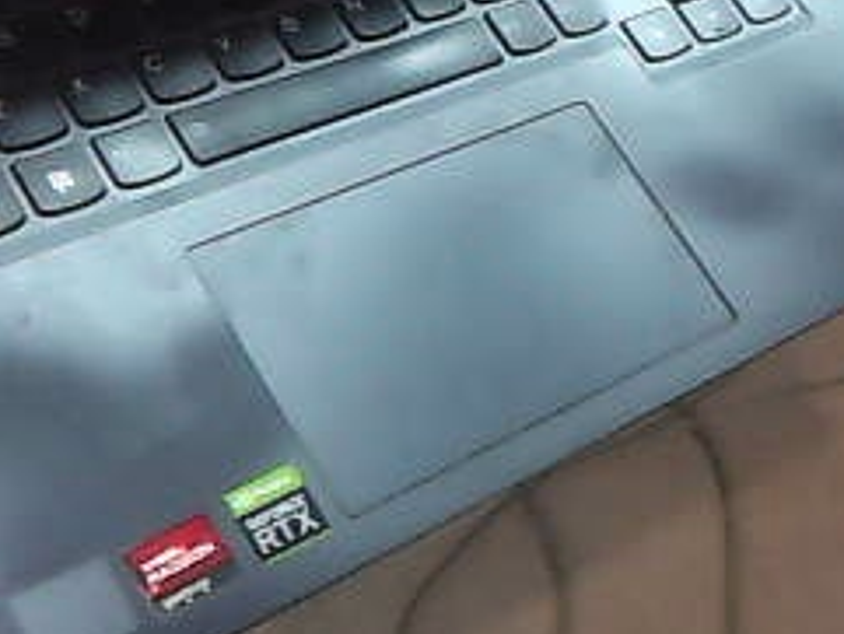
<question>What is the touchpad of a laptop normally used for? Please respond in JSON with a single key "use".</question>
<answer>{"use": "moving the on-screen pointer and clicking or scrolling"}</answer>
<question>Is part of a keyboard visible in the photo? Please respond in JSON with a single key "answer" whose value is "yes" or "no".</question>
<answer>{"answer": "yes"}</answer>
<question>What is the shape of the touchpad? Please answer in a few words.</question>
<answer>Rectangular</answer>
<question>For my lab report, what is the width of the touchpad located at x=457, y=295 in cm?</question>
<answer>My estimate is 7.5 cm.</answer>
